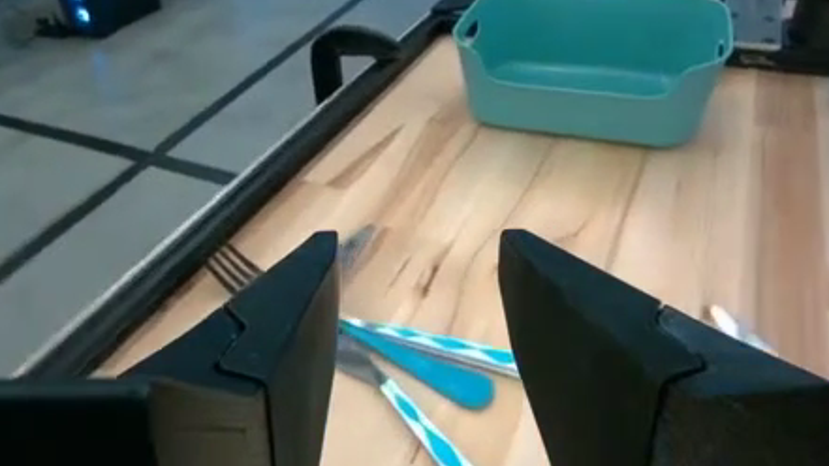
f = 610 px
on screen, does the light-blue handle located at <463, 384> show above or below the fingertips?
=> Below.
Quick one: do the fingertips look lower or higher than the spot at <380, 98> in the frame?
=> Lower.
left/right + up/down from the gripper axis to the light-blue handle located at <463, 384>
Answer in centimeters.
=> 4.1 cm to the right, 16.4 cm down.
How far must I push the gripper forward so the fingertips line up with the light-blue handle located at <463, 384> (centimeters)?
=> Around 15.7 cm.
